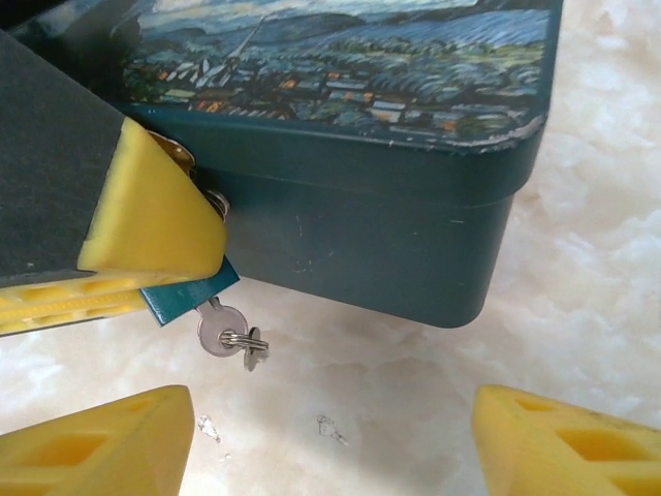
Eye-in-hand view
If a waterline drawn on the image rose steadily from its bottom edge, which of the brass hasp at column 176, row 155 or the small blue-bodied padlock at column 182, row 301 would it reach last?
the brass hasp
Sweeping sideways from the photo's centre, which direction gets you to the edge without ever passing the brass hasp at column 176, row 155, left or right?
right
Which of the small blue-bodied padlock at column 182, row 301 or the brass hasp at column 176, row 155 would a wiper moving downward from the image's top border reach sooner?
the brass hasp
